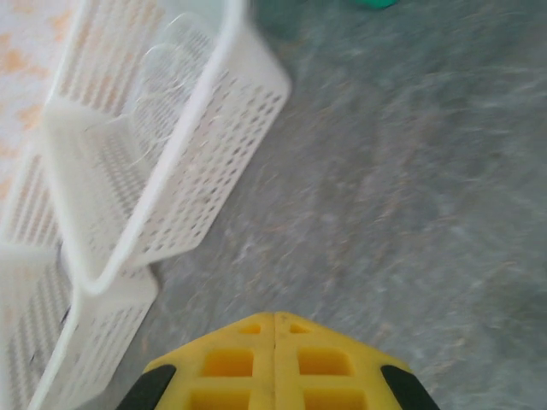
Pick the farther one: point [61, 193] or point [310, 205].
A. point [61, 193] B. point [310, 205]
A
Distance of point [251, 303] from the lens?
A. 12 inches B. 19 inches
A
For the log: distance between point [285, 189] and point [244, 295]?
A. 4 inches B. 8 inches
A
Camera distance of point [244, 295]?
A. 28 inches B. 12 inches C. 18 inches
B
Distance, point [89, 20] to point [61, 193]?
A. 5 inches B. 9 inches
B
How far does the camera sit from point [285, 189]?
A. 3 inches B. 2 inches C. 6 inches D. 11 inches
D
